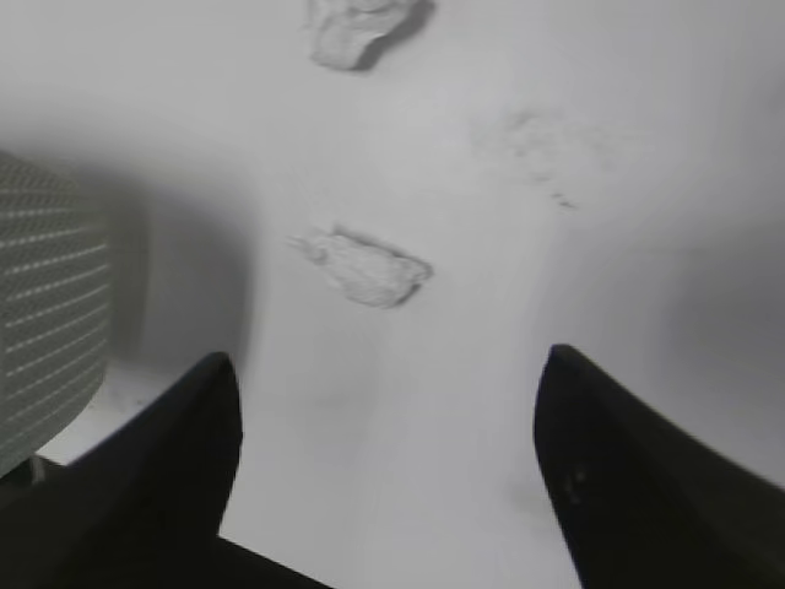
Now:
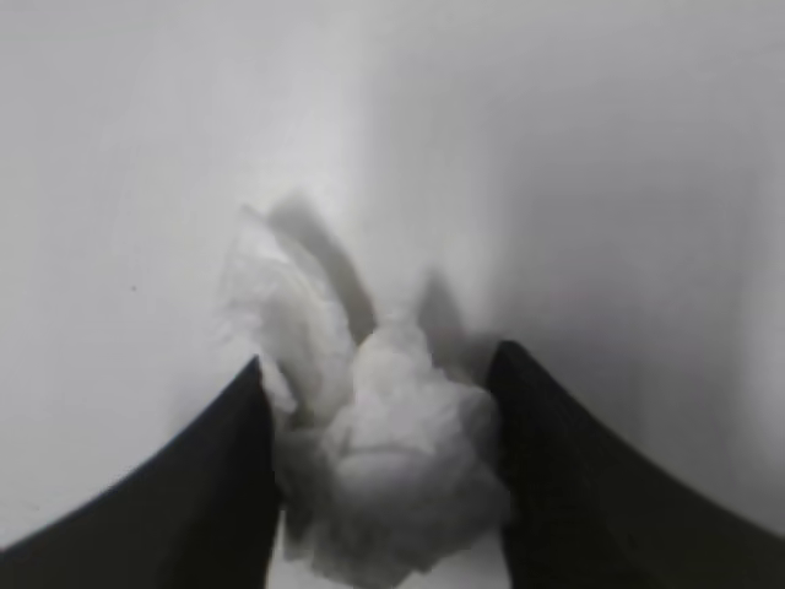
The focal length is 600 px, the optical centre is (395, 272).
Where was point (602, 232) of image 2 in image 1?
out of view
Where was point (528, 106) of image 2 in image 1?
out of view
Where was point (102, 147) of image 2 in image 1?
out of view
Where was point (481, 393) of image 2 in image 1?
on the gripper
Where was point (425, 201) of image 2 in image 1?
out of view
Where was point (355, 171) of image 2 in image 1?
out of view
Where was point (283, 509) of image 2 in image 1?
on the gripper
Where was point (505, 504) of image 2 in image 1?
on the gripper
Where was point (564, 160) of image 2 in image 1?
out of view
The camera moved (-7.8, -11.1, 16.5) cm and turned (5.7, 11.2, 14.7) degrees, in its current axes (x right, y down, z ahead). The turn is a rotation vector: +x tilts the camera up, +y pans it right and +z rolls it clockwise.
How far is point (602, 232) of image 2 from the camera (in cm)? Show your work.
Match in image 1: out of view, so can't triangulate
Depth ≈ 11.3 cm
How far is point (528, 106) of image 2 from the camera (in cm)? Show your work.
Match in image 1: out of view, so can't triangulate
Depth ≈ 11.1 cm
